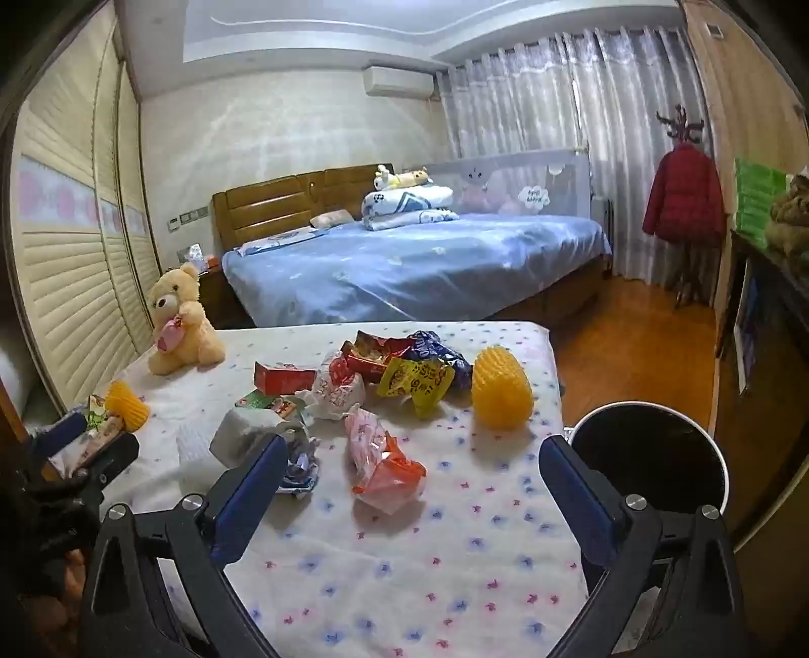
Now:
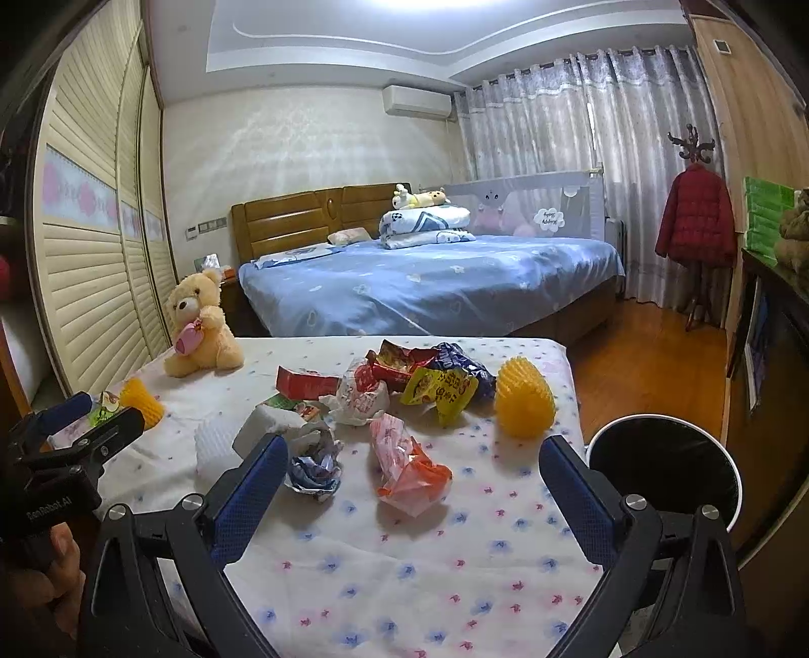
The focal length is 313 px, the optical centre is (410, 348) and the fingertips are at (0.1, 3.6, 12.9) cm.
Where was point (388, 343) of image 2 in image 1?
[362, 334]
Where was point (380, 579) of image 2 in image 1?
[358, 578]
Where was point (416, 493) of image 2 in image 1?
[390, 491]
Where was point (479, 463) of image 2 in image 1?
[456, 456]
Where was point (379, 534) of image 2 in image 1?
[355, 532]
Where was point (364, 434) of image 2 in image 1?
[341, 428]
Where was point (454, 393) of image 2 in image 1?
[430, 384]
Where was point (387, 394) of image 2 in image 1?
[363, 386]
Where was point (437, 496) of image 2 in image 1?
[411, 493]
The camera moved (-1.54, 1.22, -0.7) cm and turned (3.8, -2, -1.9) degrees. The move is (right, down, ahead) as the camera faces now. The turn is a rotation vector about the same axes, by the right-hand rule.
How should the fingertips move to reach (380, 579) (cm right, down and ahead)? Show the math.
In image 1: (358, 578)
Lens distortion: too large to triangulate
Depth by eye ≈ 17.0 cm
Right of the camera ≈ -2.0 cm
Down from the camera ≈ 15.8 cm
From the fingertips = (right, down, depth) − fingertips = (-2.0, 15.8, 17.0) − (0.1, 3.6, 12.9) = (-2.1, 12.2, 4.1) cm
Would closing now pinch that exact spot? no
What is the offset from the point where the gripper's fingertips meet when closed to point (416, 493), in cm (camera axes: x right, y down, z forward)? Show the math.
In image 1: (390, 491)
Lens distortion: small
Without the rotation = (390, 491) rotated by (-3.8, 2, 1.9) degrees = (395, 516)
Parallax in y = 516 − 493 = 23 px
Pixels from centre = 516 − 348 = 168 px
Depth = (focal length × move down − pixels from centre × move ahead) / parallax = (313 × 1.22 − 168 × (-0.7)) / 23 = (381.86 − (-117.6)) / 23 = 499.46 / 23 = 21.7 cm
Right of the camera ≈ 0.5 cm
Down from the camera ≈ 10.9 cm
From the fingertips = (right, down, depth) − fingertips = (0.5, 10.9, 21.7) − (0.1, 3.6, 12.9) = (0.4, 7.3, 8.8) cm
Would closing now pinch that exact spot? no
